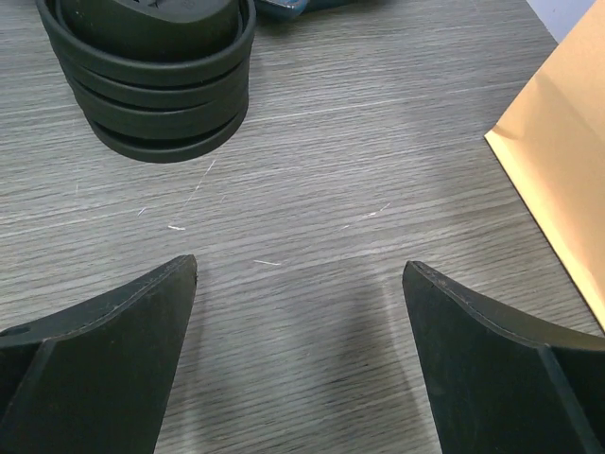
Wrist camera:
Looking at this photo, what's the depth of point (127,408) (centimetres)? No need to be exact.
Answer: 9 cm
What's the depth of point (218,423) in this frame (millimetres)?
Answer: 145 mm
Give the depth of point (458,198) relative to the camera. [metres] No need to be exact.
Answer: 0.20 m
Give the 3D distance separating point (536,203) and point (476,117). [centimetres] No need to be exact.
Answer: 7 cm
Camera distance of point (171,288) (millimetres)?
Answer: 124 mm
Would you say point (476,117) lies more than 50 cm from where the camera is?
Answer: Nope
